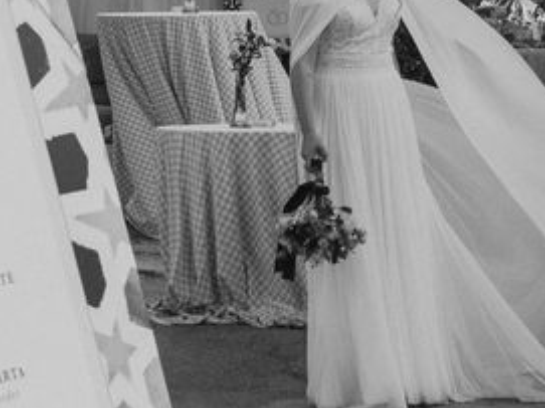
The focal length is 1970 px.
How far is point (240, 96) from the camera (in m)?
9.797
